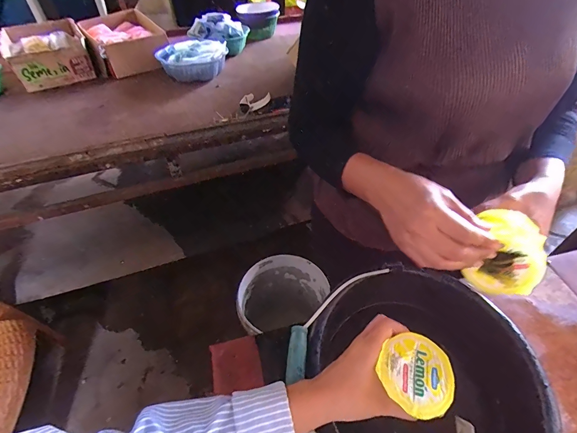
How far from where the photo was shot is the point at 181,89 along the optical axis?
1284 mm

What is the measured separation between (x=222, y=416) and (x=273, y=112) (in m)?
0.864

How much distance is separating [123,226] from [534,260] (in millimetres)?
1200

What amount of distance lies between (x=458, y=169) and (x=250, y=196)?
0.885 m

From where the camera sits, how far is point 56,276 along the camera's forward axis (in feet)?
3.780

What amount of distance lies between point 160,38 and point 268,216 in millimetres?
859

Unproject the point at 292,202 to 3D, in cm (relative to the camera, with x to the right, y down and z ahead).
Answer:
(1.7, -6.1, 137.1)

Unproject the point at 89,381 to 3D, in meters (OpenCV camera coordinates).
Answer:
(-0.727, 0.604, 1.180)

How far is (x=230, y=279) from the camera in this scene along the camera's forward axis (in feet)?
4.722

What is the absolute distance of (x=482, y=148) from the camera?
0.473m

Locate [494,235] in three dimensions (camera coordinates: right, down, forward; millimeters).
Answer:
(221, 20, 347)

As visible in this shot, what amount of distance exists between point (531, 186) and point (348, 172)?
0.788 ft

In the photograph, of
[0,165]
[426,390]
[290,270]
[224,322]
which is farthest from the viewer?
[224,322]

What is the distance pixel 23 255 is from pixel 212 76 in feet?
3.365

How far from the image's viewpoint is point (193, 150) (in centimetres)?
100.0

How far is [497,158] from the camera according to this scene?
48.0 cm

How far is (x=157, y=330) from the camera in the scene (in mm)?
1302

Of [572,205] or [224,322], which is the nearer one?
[224,322]

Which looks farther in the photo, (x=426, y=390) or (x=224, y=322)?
(x=224, y=322)

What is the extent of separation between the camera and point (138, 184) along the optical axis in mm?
1032

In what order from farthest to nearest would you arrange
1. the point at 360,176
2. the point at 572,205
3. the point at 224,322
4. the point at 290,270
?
the point at 572,205 > the point at 224,322 > the point at 290,270 > the point at 360,176

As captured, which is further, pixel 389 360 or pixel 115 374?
pixel 115 374

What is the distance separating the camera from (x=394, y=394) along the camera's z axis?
0.307 metres
